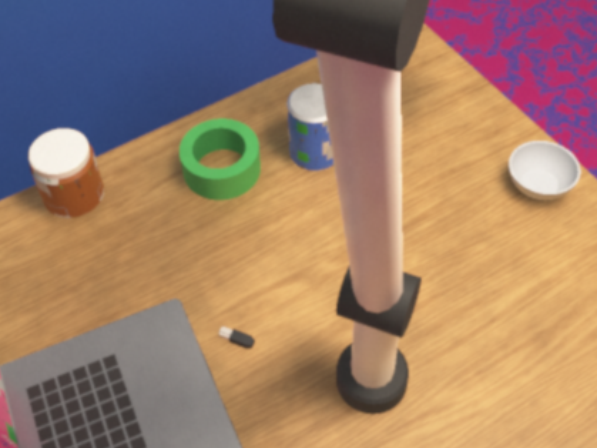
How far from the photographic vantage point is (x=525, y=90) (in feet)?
8.521

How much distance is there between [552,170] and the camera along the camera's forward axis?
1238 millimetres

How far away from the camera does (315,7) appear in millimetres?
449

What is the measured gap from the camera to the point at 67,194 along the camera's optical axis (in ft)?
3.839

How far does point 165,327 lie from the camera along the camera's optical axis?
1.099 m

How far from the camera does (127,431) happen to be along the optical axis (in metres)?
1.018

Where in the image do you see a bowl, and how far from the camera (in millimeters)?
(543, 170), 1242 millimeters

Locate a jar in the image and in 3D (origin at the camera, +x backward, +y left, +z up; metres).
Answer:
(66, 173), at (-1.143, 0.307, 0.067)

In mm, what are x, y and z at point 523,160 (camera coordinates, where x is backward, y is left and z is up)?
(-1238, -317, 90)

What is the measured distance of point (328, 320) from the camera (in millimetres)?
1113

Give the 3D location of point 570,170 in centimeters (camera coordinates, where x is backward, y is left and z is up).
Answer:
(-121.7, -37.6, 7.4)

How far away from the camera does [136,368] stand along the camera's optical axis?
1066mm
